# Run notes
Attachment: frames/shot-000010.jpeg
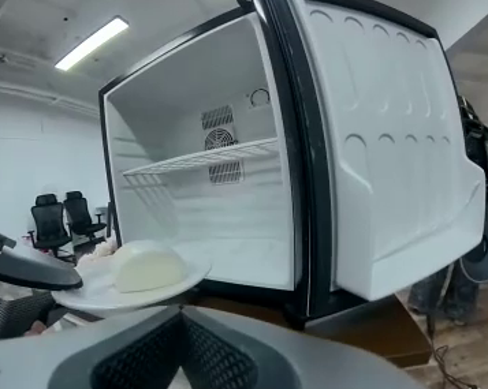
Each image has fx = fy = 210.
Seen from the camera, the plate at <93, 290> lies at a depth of 14.5 centimetres.
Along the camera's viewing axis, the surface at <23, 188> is 212.5 centimetres out.
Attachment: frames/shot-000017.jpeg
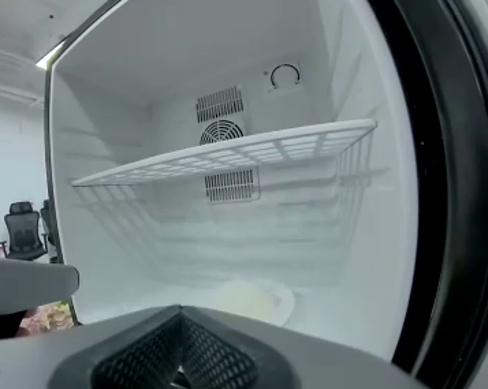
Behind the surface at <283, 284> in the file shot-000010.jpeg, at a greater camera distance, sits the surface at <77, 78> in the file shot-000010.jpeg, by 263.4 centimetres.
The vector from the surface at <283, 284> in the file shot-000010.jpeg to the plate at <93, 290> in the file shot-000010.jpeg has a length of 25.7 centimetres.
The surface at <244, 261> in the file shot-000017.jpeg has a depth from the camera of 36.0 centimetres.
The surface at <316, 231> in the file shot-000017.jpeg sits 32.9 centimetres from the camera.
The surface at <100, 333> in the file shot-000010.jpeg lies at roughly 5.9 centimetres from the camera.
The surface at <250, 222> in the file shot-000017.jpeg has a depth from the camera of 35.8 centimetres.
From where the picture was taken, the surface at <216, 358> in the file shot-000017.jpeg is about 7.2 centimetres away.
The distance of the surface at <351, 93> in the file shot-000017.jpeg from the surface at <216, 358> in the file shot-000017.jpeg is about 21.7 centimetres.
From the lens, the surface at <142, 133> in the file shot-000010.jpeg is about 50.1 centimetres away.
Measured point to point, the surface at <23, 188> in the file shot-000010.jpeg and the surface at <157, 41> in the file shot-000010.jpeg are 346.9 centimetres apart.
